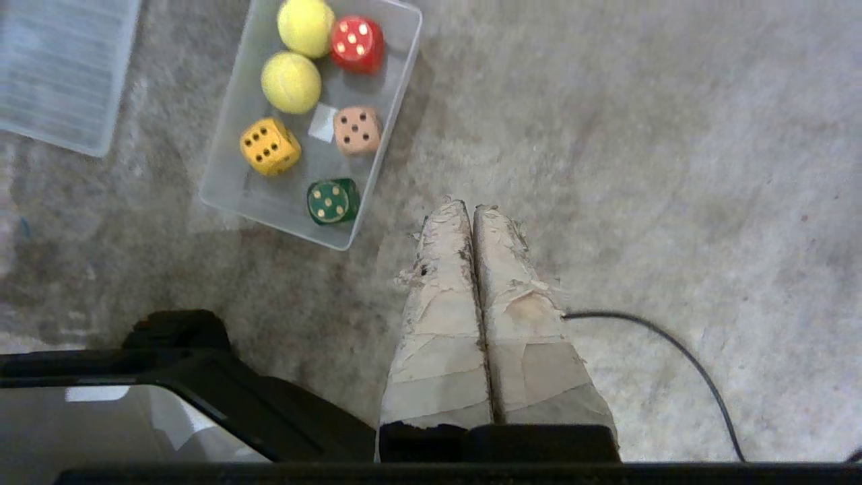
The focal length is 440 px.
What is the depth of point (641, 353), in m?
0.543
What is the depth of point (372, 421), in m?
0.574
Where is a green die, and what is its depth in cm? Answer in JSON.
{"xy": [333, 194], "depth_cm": 49.3}
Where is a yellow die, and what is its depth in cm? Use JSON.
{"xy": [271, 149], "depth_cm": 49.2}
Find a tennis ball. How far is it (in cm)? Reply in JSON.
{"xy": [291, 83], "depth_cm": 48.0}
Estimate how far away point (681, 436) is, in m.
0.554
